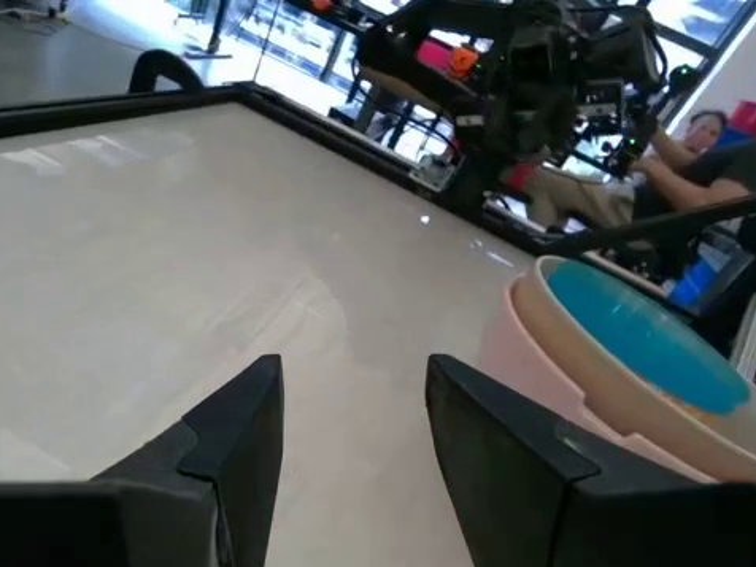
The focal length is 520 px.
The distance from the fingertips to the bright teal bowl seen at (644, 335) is 13in.
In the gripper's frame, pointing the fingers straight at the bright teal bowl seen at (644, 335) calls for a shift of 9in right and 4in down.
